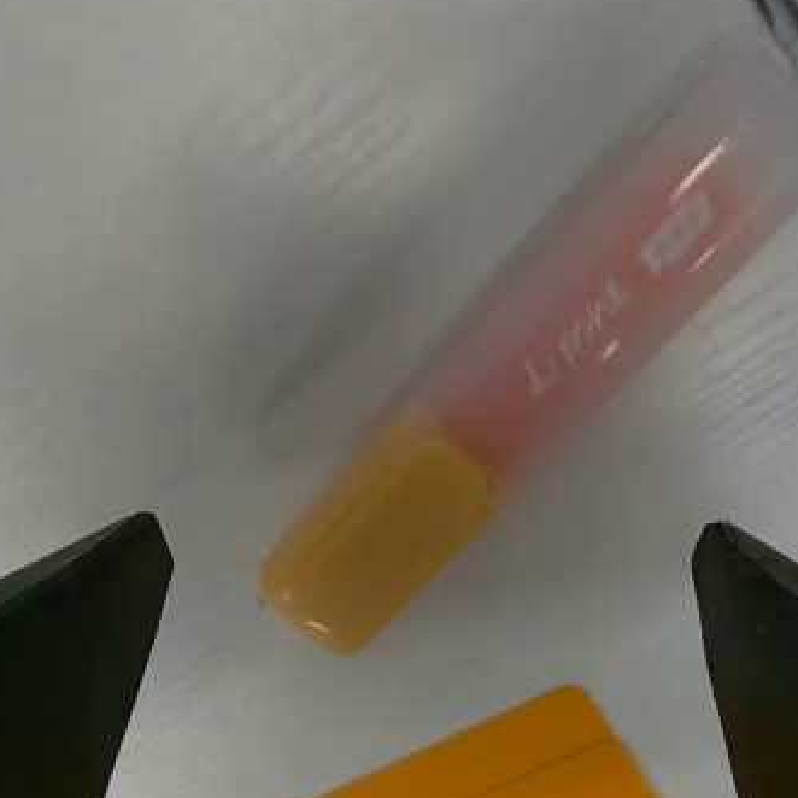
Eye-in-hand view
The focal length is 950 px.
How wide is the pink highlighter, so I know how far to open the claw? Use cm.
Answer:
2.5 cm
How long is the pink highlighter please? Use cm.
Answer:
11.8 cm
